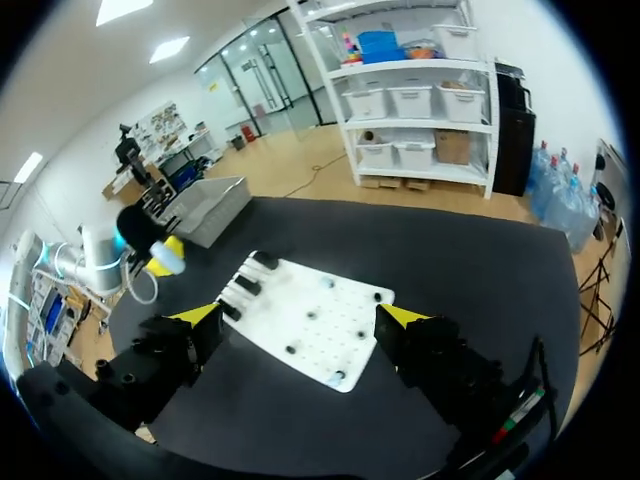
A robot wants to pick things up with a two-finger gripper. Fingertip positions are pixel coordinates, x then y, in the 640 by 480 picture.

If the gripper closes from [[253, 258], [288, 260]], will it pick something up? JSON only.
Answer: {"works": true}

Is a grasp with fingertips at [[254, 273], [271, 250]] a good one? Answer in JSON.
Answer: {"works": true}

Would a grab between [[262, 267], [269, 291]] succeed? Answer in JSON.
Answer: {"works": false, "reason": "misses"}

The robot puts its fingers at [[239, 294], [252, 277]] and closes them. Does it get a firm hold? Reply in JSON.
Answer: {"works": true}

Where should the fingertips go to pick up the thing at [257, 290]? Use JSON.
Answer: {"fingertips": [[243, 296], [255, 279]]}

